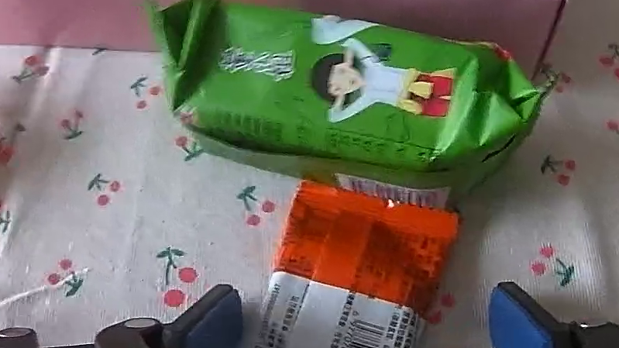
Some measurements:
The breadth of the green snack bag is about 4.3 centimeters.
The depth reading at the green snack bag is 14.0 centimeters.
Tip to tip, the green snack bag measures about 9.1 centimeters.
